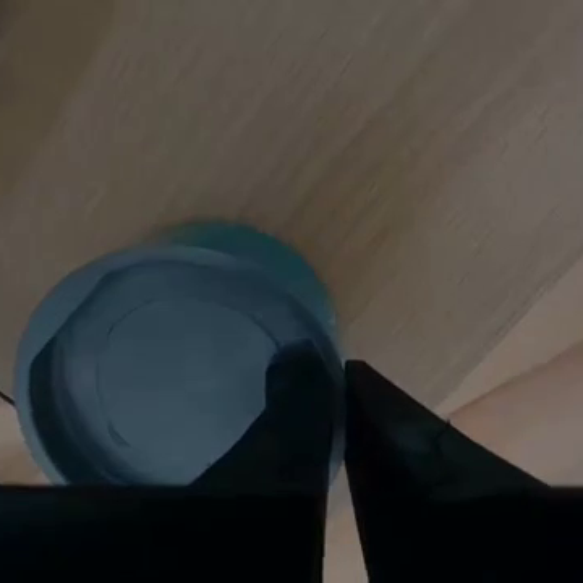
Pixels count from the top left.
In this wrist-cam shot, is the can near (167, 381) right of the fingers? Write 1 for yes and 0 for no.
0
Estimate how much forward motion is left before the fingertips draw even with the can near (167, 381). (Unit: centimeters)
Approximately 0.7 cm.
